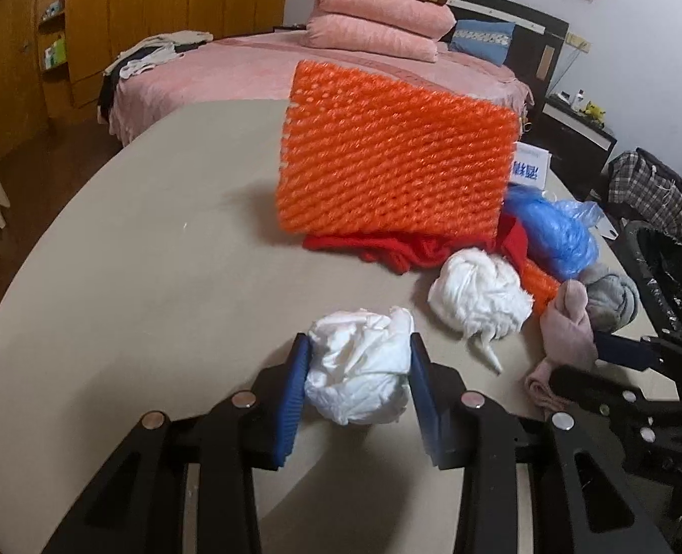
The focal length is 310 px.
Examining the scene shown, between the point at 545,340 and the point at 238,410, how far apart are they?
0.532ft

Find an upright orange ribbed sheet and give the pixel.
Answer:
[397,164]

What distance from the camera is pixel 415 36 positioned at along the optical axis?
3.382 feet

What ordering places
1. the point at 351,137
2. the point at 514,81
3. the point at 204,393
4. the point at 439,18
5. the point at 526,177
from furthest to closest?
the point at 514,81, the point at 439,18, the point at 526,177, the point at 351,137, the point at 204,393

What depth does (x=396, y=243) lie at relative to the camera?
186mm

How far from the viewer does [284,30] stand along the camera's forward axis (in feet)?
7.012

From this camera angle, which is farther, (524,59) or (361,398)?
(524,59)

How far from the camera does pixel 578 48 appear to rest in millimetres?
1093

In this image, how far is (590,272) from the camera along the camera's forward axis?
158mm

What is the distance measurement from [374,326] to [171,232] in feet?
0.542

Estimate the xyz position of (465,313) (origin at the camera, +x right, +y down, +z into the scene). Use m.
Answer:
(0.064, 0.019, 0.149)

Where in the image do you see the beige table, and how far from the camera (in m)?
(155, 290), 0.161 m

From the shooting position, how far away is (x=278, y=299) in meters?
0.167

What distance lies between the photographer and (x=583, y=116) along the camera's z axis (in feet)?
3.828

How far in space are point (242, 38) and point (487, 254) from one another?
199.0 centimetres

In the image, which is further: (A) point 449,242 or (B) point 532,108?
(B) point 532,108

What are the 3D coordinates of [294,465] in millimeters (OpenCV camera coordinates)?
(-20, 79, 111)

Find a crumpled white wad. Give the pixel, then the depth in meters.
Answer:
(361, 371), 0.092 meters

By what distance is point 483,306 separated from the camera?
14.6 centimetres

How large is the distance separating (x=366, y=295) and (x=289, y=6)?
369.9 cm
